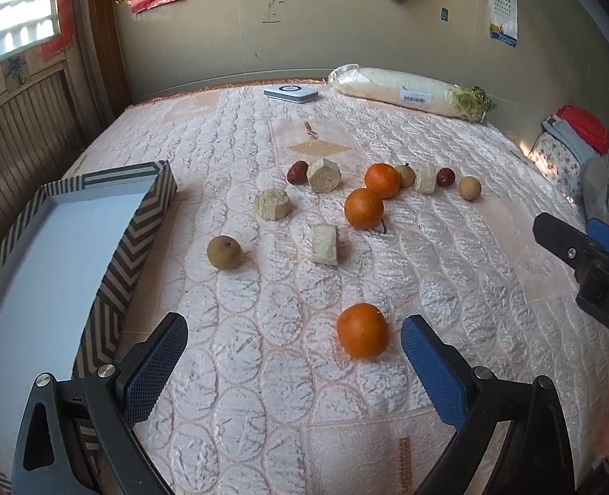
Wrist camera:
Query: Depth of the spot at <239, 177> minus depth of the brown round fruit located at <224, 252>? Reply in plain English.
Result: The spot at <239, 177> is farther from the camera than the brown round fruit located at <224, 252> by 8.6 cm.
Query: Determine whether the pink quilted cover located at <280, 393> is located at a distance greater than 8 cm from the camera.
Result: yes
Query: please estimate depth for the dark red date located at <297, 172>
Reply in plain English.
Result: From the look of it, the dark red date located at <297, 172> is 23.9 cm from the camera.
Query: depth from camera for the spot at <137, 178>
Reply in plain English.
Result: The spot at <137, 178> is at a depth of 22.3 cm.
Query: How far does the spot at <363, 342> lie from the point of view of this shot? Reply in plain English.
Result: The z-distance from the camera to the spot at <363, 342> is 12.8 cm.
